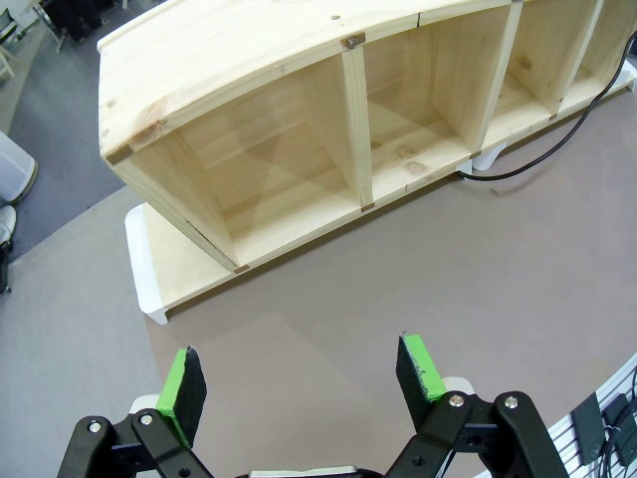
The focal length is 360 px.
depth of the surface at (196,256)
[m] Reply in plain English. 0.519 meters or so.
Quick one: depth of the surface at (534,208)? [m] Reply in plain English. I'd say 0.509 meters.
depth from camera for the surface at (254,284)
[m] Reply in plain English. Looks like 0.539 meters.
Say which is more distant from the camera: the surface at (34,152) or the surface at (538,398). Reply in plain English. That's the surface at (34,152).
